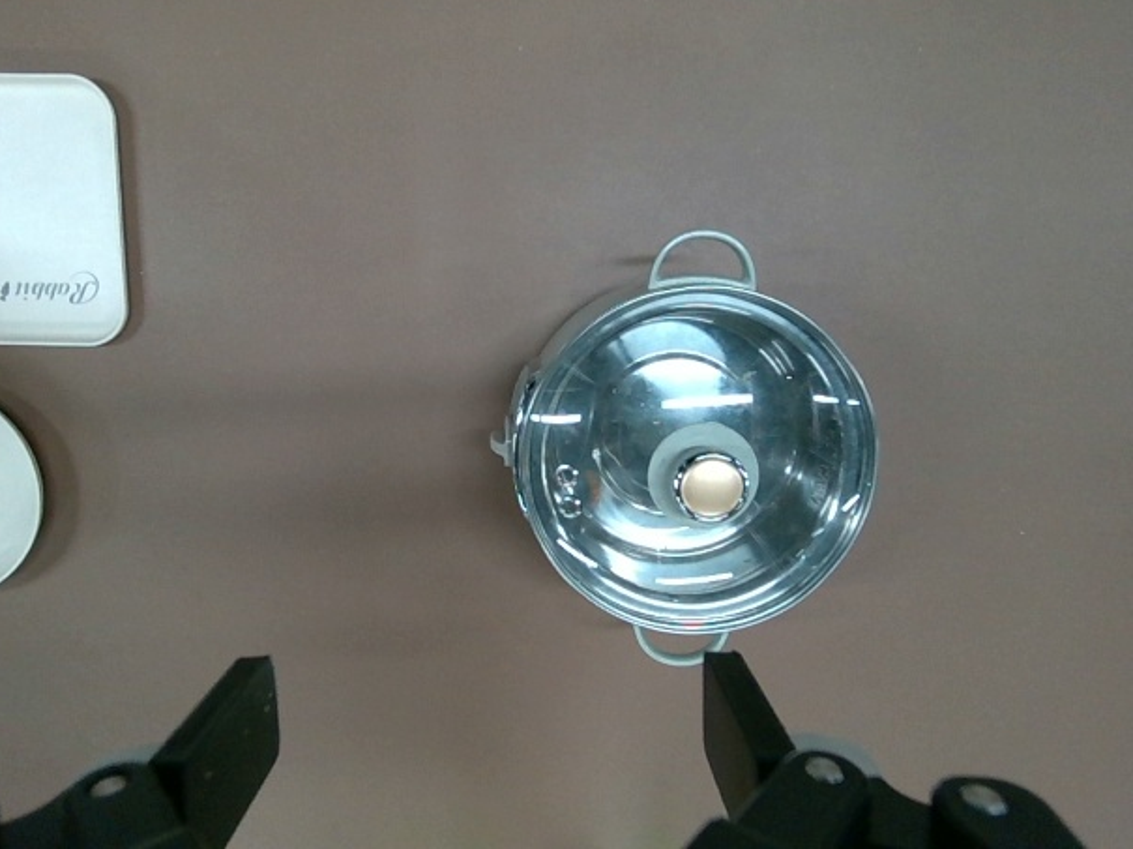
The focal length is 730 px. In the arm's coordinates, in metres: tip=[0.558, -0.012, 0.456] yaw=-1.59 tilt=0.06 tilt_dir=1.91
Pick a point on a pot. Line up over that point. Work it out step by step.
Pot: pixel (701, 475)
Going straight down, the gripper lands at: (546, 420)
Gap right in the picture ~ 0.096 m
Gap up in the picture ~ -0.023 m
Picture right, in the arm's axes = (cos(yaw), sin(yaw)) = (cos(-1.59), sin(-1.59)) = (-0.019, -1.000)
Picture up, in the arm's axes = (-sin(yaw), cos(yaw)) = (1.000, -0.019)
Move = gap right * picture right + gap up * picture up = 0.096 * (-0.019, -1.000) + (-0.023) * (1.000, -0.019) = (-0.025, -0.096) m
Goal = tip + move = (0.558, -0.012) + (-0.025, -0.096) = (0.533, -0.108) m
Distance to move = sqrt((-0.025)**2 + (-0.096)**2) = 0.099 m
Lined up before moving (within 0.02 m)? 0.099 >= 0.02, so no
